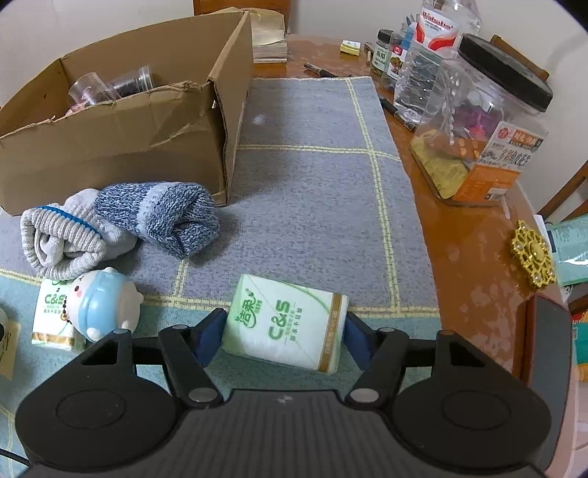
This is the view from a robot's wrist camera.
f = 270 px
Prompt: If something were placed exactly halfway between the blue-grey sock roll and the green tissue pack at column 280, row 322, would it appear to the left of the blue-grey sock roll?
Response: No

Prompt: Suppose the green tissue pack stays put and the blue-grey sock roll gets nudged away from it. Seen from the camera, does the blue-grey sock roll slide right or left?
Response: Left

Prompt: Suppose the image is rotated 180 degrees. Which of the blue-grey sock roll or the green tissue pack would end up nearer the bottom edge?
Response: The blue-grey sock roll

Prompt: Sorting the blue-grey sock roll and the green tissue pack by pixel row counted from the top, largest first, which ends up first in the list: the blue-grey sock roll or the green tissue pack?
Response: The green tissue pack

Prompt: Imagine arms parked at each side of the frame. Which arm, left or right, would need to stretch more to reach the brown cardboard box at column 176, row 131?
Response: Right

